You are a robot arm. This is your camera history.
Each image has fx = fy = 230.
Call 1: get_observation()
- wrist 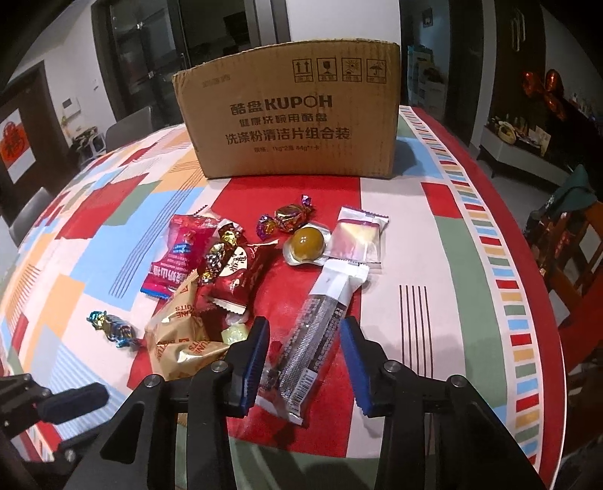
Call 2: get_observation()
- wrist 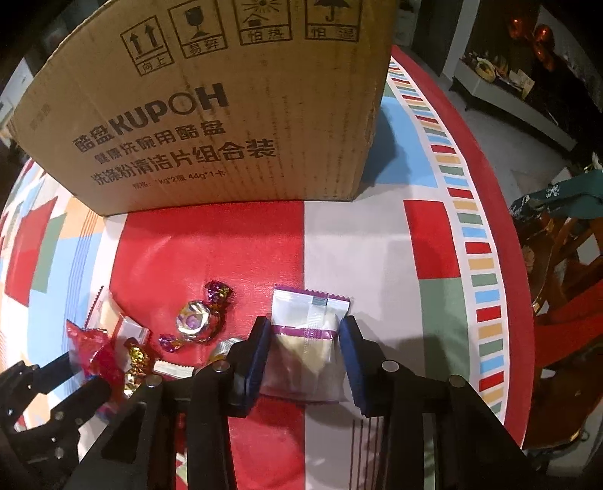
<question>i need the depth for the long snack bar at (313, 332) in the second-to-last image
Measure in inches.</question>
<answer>approx. 4.9 inches</answer>
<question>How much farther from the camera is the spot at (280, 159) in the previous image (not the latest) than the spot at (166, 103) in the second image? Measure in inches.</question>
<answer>6.8 inches</answer>
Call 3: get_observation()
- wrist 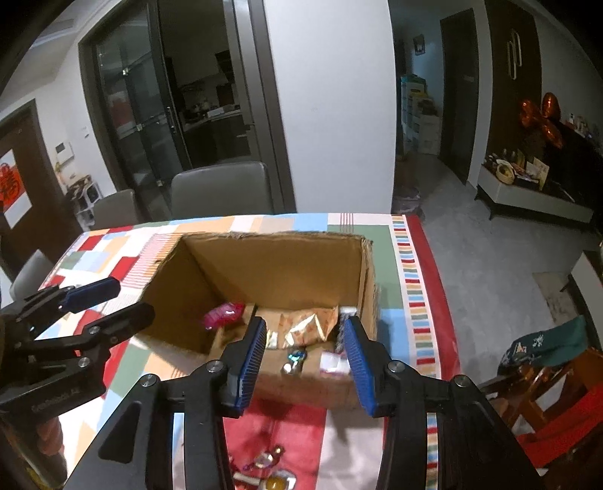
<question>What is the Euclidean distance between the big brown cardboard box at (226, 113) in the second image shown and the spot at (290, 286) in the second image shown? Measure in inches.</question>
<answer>approx. 3.9 inches</answer>
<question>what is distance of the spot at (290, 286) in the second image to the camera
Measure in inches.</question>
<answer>approx. 5.3 inches</answer>
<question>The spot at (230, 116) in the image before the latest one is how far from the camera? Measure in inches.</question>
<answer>approx. 3.3 inches</answer>
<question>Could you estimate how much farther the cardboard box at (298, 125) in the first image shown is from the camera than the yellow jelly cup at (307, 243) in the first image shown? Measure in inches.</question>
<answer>approx. 1.3 inches</answer>
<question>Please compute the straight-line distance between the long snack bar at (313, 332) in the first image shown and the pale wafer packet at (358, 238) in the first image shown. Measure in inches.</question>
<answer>approx. 3.3 inches</answer>
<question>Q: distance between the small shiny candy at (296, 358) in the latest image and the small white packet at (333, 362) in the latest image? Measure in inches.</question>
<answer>approx. 1.9 inches</answer>
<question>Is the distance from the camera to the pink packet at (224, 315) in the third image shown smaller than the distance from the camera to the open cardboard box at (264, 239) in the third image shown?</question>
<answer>no</answer>
